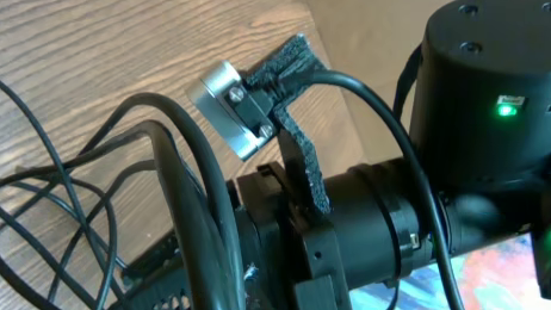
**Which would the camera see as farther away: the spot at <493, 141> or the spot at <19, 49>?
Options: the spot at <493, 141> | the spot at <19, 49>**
the spot at <19, 49>

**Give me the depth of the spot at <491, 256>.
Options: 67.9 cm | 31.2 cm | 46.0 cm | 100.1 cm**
100.1 cm

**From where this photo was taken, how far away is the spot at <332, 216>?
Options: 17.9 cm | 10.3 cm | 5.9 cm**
17.9 cm

